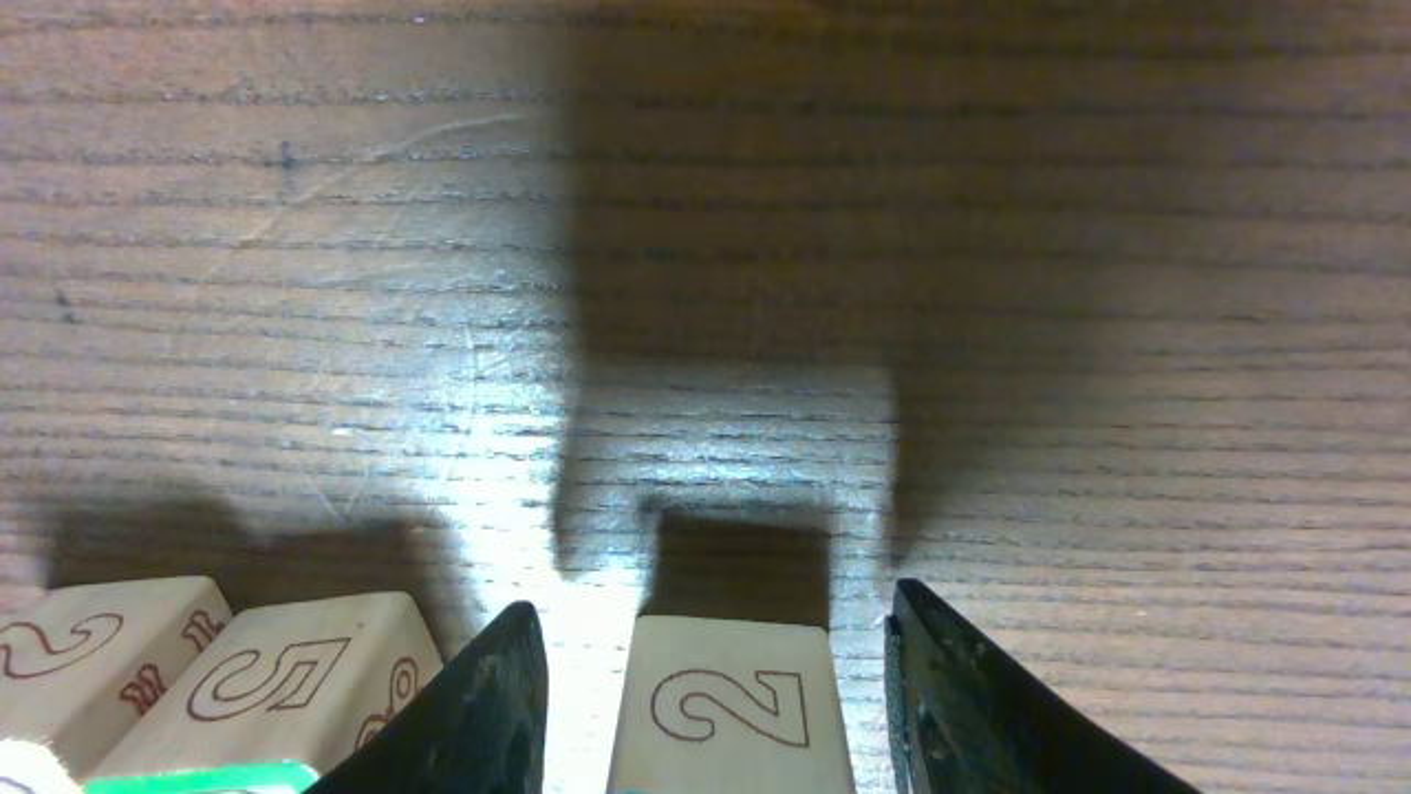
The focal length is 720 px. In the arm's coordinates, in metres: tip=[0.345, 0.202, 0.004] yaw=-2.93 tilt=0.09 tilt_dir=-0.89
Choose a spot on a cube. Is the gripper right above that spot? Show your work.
Cube: at (733, 713)
Where the gripper would land: (696, 656)
Offset right in the picture ≈ 0.005 m
Offset up in the picture ≈ -0.003 m
Picture right, in the arm's axes = (cos(yaw), sin(yaw)) = (cos(-2.93), sin(-2.93)) = (-0.978, -0.210)
Picture up, in the arm's axes = (-sin(yaw), cos(yaw)) = (0.210, -0.978)
Move = offset right * picture right + offset up * picture up = 0.005 * (-0.978, -0.210) + (-0.003) * (0.210, -0.978) = (-0.006, 0.002) m
Target = tip + move = (0.345, 0.202) + (-0.006, 0.002) = (0.339, 0.204) m
Distance to move = sqrt((-0.006)^2 + 0.002^2) = 0.006 m
Lined up (within 0.02 m)? 0.006 < 0.02, so yes
